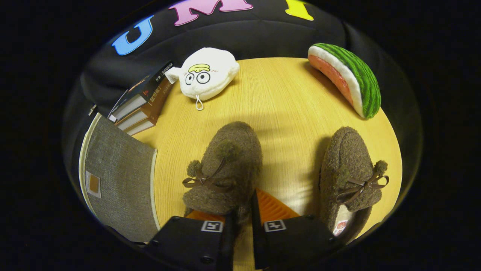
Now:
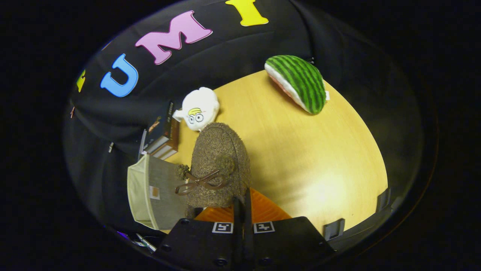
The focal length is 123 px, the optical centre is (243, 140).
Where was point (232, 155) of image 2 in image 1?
moved
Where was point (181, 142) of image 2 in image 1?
[165, 112]
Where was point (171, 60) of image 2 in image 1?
[194, 23]
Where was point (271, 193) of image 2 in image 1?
hidden
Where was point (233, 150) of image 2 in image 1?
moved
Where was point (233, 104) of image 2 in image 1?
[255, 78]
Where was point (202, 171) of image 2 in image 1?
moved
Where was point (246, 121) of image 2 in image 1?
[274, 101]
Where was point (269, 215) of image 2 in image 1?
on the gripper
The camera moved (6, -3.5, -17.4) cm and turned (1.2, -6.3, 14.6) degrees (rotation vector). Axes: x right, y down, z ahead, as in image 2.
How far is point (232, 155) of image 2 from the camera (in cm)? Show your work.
Match in image 1: it moved, so can't triangulate
Estimated depth ≈ 13.1 cm
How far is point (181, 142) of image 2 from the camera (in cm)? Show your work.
Match in image 1: (165, 112)
Lens distortion: too large to triangulate
Estimated depth ≈ 51.3 cm
